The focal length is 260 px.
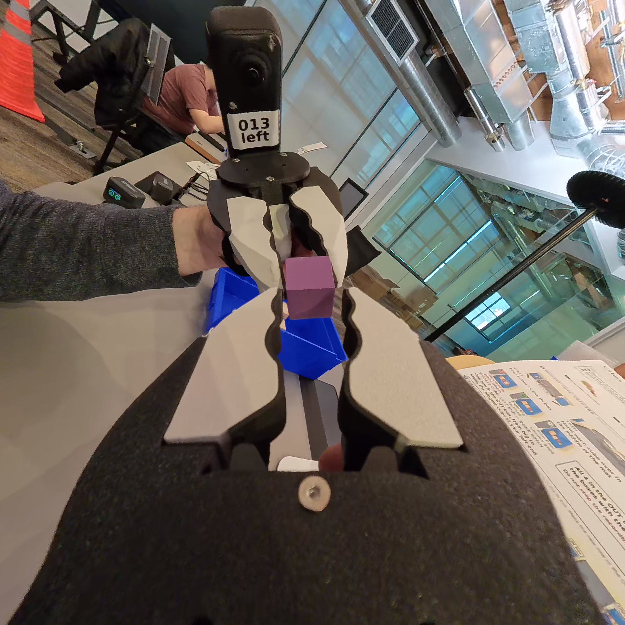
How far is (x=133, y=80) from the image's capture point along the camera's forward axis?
64.45 inches

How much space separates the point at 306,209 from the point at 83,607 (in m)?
0.186

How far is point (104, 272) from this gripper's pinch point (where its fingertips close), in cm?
27.3

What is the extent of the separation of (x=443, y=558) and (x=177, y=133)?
245.9 cm

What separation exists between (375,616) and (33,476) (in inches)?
13.46

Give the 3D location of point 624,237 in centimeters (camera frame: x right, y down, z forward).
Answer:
(294.7, -71.0, 248.0)

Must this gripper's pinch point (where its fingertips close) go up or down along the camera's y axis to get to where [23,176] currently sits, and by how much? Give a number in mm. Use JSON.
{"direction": "up", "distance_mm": 753}

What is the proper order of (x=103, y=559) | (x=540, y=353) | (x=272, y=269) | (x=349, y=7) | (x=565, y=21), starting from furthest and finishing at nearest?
1. (x=540, y=353)
2. (x=349, y=7)
3. (x=565, y=21)
4. (x=272, y=269)
5. (x=103, y=559)

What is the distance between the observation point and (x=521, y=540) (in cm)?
4.7

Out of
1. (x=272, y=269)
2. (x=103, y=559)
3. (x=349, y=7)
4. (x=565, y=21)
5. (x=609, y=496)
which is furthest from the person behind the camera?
(x=349, y=7)

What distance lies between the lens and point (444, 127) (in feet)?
13.433

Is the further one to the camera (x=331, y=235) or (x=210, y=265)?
(x=210, y=265)

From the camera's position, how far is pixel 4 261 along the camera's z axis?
262 mm

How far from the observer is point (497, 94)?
2.724m

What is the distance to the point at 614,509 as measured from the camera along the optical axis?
10.39 inches

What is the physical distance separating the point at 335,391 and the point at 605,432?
1.500 feet

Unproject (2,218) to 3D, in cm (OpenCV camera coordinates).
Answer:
(-30.1, -9.1, 25.5)

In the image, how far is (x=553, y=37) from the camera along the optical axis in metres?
1.964

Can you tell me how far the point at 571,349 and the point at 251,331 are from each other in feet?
5.506

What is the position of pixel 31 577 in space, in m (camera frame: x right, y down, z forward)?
(-0.214, 0.202, 0.199)

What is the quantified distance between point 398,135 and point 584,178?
428.3 centimetres

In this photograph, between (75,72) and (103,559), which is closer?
(103,559)

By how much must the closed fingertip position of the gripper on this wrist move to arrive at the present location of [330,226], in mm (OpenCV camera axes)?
(11, -46, 28)

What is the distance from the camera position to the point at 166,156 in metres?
1.179

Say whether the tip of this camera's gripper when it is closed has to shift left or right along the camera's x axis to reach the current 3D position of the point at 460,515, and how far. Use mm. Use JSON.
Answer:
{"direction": "right", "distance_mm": 26}

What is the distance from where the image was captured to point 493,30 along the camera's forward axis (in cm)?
241.8

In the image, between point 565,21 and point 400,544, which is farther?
point 565,21
